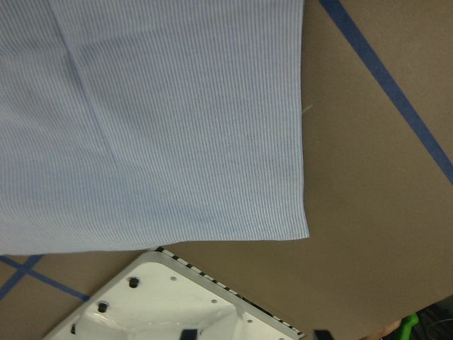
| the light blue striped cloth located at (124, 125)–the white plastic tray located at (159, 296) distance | 22 cm. |
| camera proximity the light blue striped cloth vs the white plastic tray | The light blue striped cloth. |
